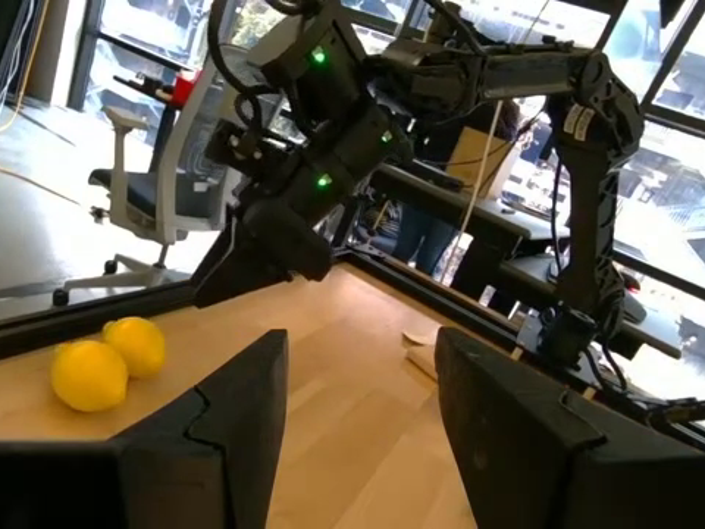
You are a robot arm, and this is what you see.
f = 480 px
Looking at this photo, is the surface at [429, 115] farther from the camera than the surface at [250, 391]?
Answer: Yes.
What's the 3D distance the surface at [250, 391] to the surface at [401, 479]?
Answer: A string stretched from the surface at [250, 391] to the surface at [401, 479] would measure 34 centimeters.
If you measured from the camera, would the surface at [24, 344] or the surface at [401, 479] be closer?
Answer: Looking at the surface at [24, 344] and the surface at [401, 479], what sits nearer the lens is the surface at [24, 344].
What's the distance from my viewpoint to the surface at [469, 506]?
Answer: The camera depth at the surface at [469, 506] is 37 centimeters.
Give the depth of the surface at [162, 376] relative to the camera.
Answer: In camera coordinates, the surface at [162, 376] has a depth of 37 centimeters.
please estimate depth for the surface at [162, 47]
Answer: The camera sees the surface at [162, 47] at a depth of 398 centimeters.
